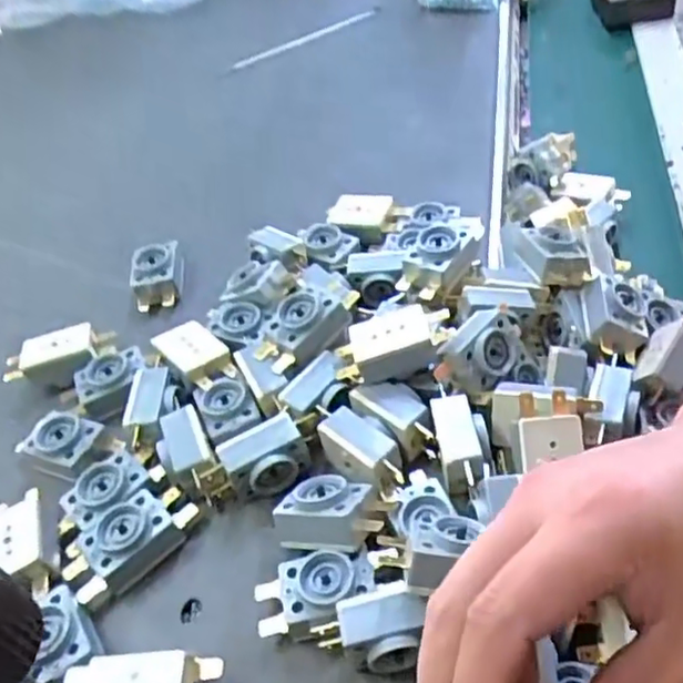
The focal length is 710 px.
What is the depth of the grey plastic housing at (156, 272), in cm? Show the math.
Opposite edges: (148, 244), (148, 312)
Physical size ≈ 4.3 cm
Apparent size = 312 − 244 = 68 px
Distance = focal length × physical size ÷ apparent size = 710 × 4.3 ÷ 68 = 44.9 cm
